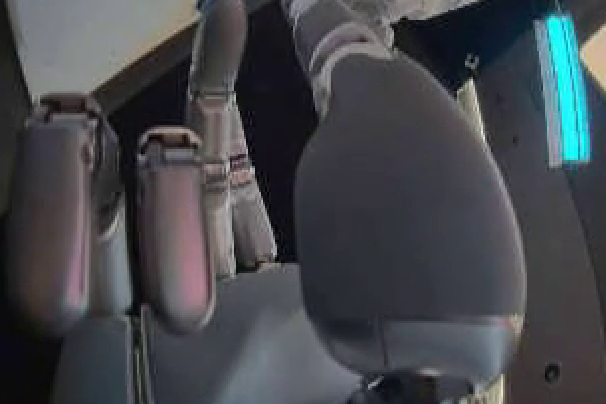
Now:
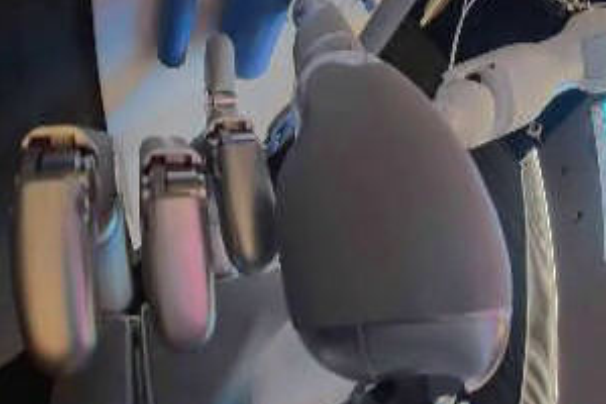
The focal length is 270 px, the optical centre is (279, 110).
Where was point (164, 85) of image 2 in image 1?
out of view
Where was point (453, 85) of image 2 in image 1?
out of view
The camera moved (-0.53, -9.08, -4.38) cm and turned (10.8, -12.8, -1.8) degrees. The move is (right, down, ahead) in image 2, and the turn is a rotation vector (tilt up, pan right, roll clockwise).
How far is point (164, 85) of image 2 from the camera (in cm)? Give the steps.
In image 1: out of view, so can't triangulate
Depth ≈ 15.0 cm
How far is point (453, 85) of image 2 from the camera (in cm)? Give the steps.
In image 1: out of view, so can't triangulate
Depth ≈ 36.6 cm
